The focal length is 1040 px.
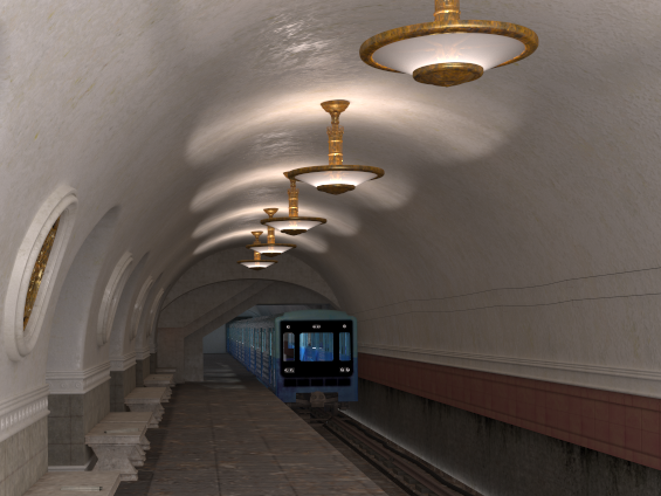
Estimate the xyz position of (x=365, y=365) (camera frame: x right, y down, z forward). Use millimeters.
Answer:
(908, 3055, 26953)

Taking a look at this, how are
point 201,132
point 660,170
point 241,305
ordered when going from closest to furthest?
point 660,170 < point 201,132 < point 241,305

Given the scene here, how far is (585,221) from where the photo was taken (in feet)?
35.0

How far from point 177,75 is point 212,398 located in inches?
695

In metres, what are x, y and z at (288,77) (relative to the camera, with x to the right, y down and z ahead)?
(-0.39, -1.53, 9.49)

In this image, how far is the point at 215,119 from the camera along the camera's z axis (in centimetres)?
1000

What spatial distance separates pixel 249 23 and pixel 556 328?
6766 mm

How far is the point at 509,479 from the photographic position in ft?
48.9

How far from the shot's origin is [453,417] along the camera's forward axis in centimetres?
1815

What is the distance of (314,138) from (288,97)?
264cm

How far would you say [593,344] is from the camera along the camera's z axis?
37.7 feet

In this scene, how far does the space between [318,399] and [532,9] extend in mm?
20087

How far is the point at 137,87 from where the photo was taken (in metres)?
6.80

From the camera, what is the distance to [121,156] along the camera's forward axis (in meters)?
8.13

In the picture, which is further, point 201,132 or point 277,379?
point 277,379

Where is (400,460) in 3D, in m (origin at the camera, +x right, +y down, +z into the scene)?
(1.29, 3.91, 19.03)

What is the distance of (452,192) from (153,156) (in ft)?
17.1

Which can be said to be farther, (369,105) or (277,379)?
(277,379)

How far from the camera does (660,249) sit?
9433mm

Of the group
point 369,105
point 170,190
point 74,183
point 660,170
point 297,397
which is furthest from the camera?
point 297,397

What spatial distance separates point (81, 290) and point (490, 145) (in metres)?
4.60

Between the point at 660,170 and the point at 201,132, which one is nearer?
the point at 660,170

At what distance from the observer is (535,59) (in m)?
8.44
